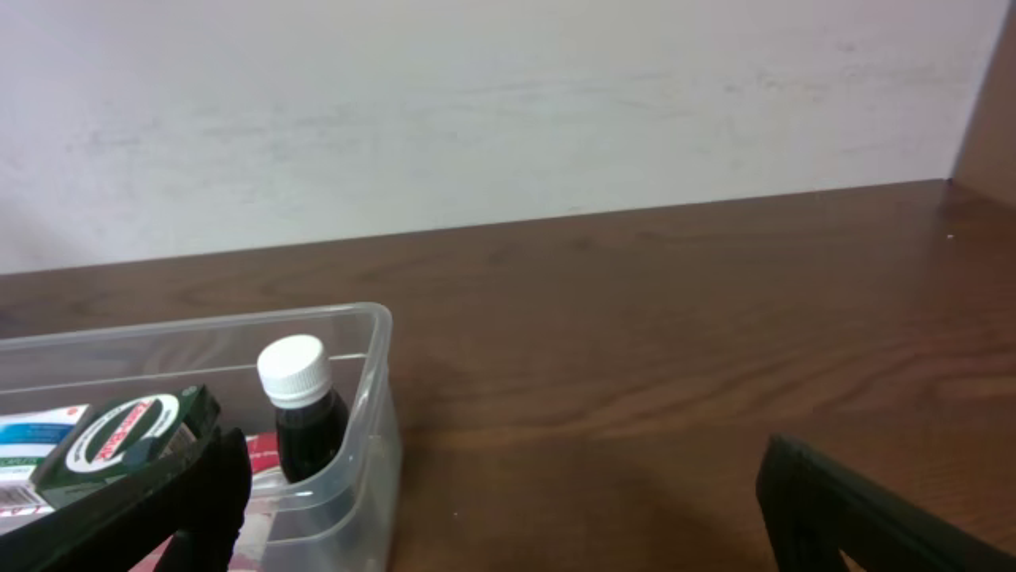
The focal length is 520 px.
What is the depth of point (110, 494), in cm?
6.9
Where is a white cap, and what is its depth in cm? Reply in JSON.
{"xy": [294, 372], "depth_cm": 21.9}
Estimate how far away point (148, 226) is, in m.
0.605
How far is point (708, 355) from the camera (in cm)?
37.9
